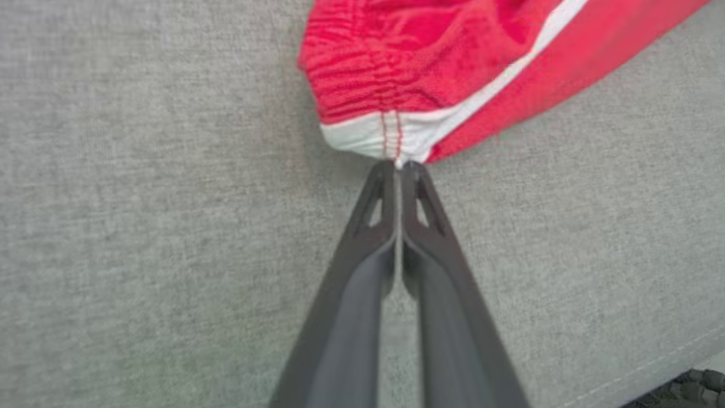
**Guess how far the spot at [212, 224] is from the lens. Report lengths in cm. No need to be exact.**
Depth: 12 centimeters.

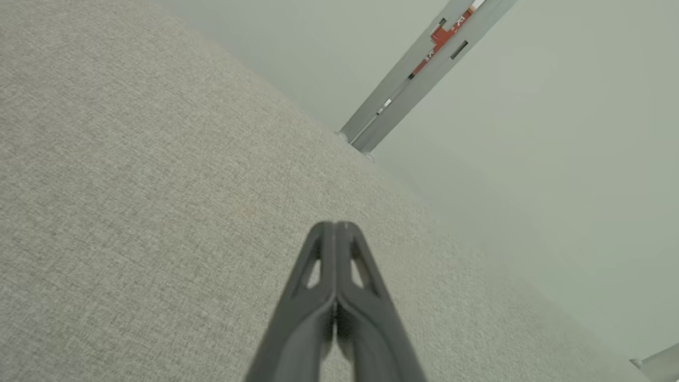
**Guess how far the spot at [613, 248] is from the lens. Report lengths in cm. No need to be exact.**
Depth: 88 centimeters.

